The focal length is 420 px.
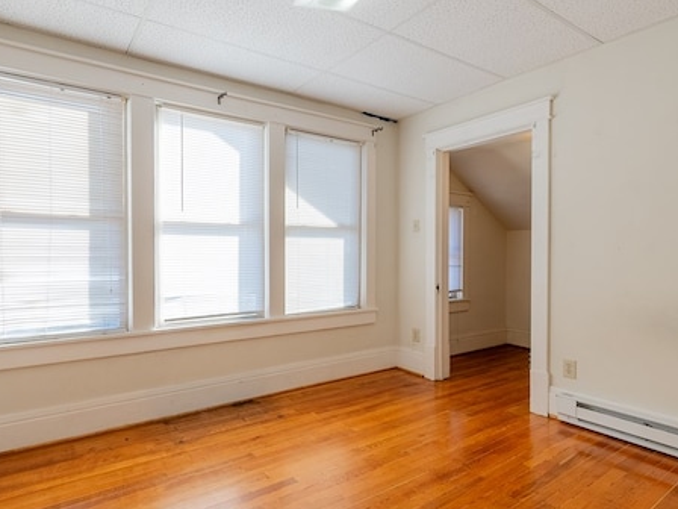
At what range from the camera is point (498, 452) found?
2.51 metres

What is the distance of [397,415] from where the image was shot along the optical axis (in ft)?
9.96

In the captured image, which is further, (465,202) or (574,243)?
(465,202)

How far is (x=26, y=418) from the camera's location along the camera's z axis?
2307 mm

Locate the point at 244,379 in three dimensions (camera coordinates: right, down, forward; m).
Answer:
(-0.77, 1.01, 3.23)

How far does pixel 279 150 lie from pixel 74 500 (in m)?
2.72

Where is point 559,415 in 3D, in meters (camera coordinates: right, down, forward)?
(1.52, 1.13, 3.00)

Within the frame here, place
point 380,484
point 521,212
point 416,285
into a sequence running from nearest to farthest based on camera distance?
point 380,484
point 416,285
point 521,212

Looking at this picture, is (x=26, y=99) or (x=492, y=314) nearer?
(x=26, y=99)

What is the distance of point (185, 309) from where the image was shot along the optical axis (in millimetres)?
3007

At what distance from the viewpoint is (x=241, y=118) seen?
3272 millimetres

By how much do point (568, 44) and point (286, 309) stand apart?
8.93 feet

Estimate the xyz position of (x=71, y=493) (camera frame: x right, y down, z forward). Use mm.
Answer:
(-1329, 1184, 1890)

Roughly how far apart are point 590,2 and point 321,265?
2519 millimetres

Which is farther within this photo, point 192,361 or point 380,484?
point 192,361

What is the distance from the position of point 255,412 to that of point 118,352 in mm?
1061

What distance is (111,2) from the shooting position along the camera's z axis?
2195 mm

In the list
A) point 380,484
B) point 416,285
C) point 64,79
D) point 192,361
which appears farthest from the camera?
point 416,285

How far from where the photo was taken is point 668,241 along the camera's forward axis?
2624 millimetres

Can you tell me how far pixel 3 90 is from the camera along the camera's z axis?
7.65 feet

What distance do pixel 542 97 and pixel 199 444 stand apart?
3.32 meters

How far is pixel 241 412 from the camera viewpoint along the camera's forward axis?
2983 millimetres

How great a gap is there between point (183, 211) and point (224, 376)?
1305 mm
